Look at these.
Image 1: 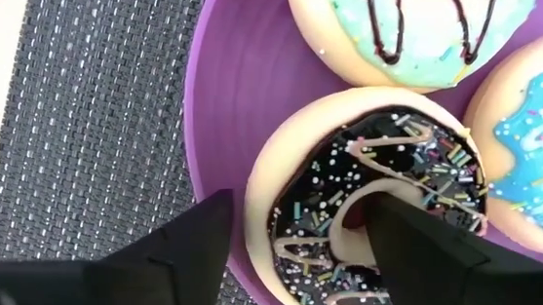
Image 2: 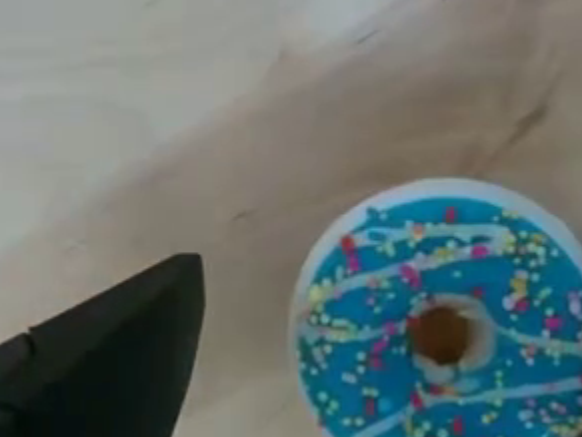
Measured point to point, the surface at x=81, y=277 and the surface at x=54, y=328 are 3.9 cm apart.
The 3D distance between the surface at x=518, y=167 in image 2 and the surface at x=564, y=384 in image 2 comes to 3.5 cm.
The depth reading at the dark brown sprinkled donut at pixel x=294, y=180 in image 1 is 8.5 cm.
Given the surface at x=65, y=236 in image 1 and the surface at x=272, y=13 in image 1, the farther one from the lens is the surface at x=65, y=236 in image 1.
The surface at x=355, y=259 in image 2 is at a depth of 9.0 cm.
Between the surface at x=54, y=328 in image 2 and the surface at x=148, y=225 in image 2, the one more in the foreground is the surface at x=54, y=328 in image 2.
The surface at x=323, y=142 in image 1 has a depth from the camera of 8.3 cm.
